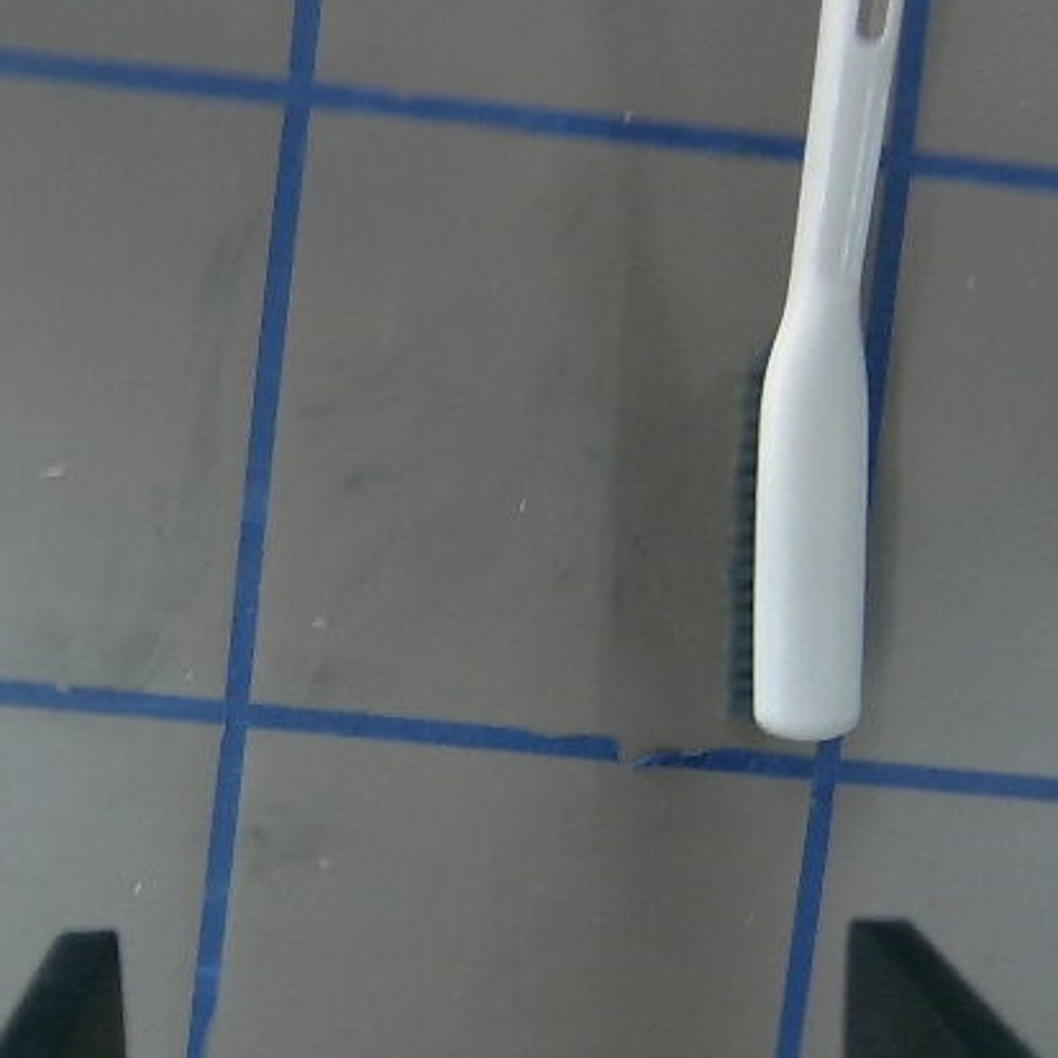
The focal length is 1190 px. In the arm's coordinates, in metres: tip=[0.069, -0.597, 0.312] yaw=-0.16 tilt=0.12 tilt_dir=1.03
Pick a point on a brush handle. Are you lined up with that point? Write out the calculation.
Brush handle: at (813, 403)
Where the gripper would land: (394, 674)
Offset right in the image ≈ 0.146 m
Offset up in the image ≈ 0.098 m
Image right, in the arm's axes = (cos(yaw), sin(yaw)) = (cos(-0.16), sin(-0.16)) = (0.987, -0.159)
Image up, in the arm's axes = (-sin(yaw), cos(yaw)) = (0.159, 0.987)
Move = offset right × image right + offset up × image up = 0.146 × (0.987, -0.159) + 0.098 × (0.159, 0.987) = (0.160, 0.074) m
Goal = tip + move = (0.069, -0.597) + (0.160, 0.074) = (0.229, -0.523) m
Length of the move = √(0.160² + 0.074²) = 0.176 m
Lined up (within 0.02 m)? 0.176 ≥ 0.02, so no
